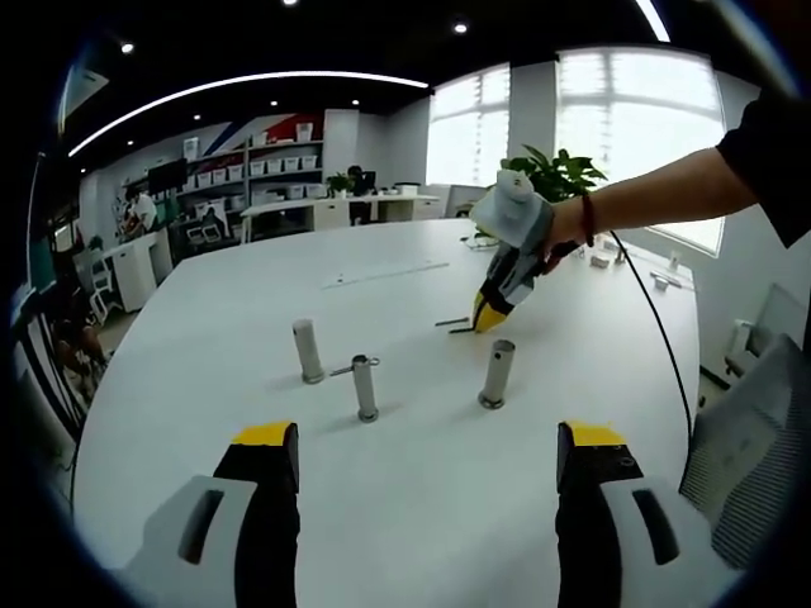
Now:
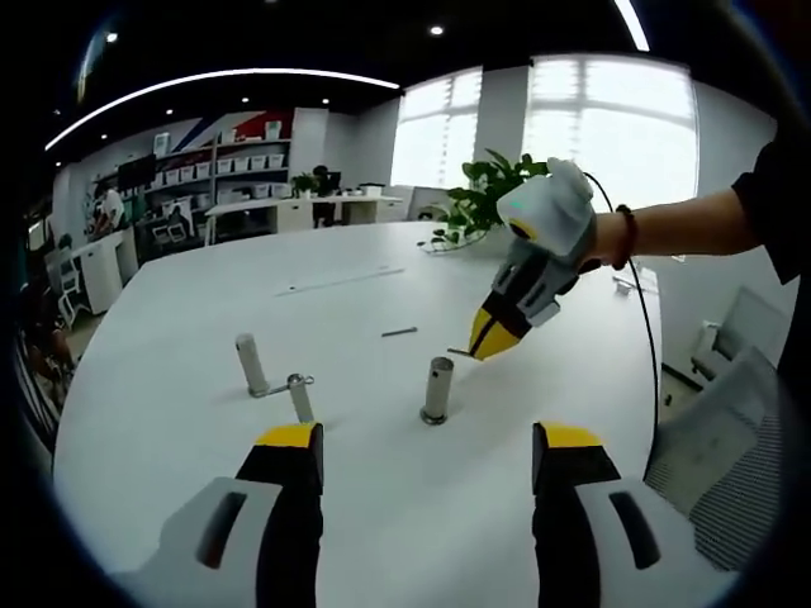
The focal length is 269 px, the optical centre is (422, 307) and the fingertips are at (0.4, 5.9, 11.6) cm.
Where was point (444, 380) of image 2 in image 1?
[505, 362]
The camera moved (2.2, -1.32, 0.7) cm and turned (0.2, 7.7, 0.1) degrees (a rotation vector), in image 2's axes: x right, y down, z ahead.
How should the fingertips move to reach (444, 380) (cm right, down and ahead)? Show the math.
Match in image 1: (505, 362)
Lens distortion: too large to triangulate
Depth ≈ 21.2 cm
Right of the camera ≈ 1.8 cm
Down from the camera ≈ 5.9 cm
From the fingertips = (right, down, depth) − fingertips = (1.8, 5.9, 21.2) − (0.4, 5.9, 11.6) = (1.4, 0.0, 9.6) cm
Between the fingers? no
